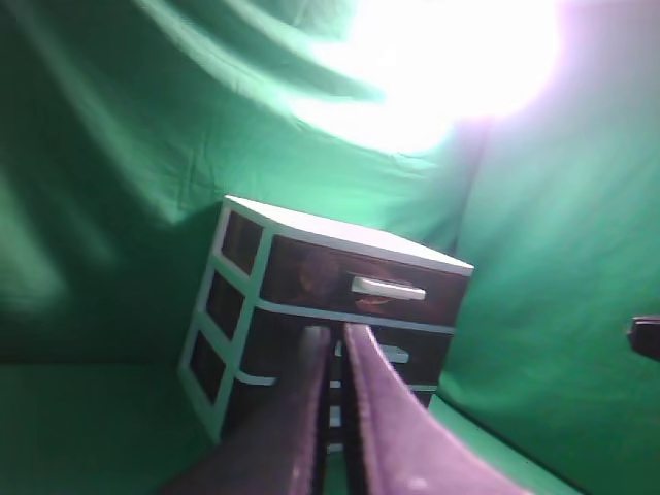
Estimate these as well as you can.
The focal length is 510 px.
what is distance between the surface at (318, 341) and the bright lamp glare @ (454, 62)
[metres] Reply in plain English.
Going straight from the surface at (318, 341) to the bright lamp glare @ (454, 62) covers 0.918 m.

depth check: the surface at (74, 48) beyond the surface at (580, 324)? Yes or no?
no

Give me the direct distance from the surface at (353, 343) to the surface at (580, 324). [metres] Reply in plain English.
As the crow flies, the surface at (353, 343) to the surface at (580, 324) is 0.817 m.

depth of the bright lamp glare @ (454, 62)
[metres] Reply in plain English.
The scene depth at the bright lamp glare @ (454, 62) is 0.930 m.

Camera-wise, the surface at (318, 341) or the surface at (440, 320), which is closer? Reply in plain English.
The nearer to the camera, of the surface at (318, 341) and the surface at (440, 320), is the surface at (318, 341).

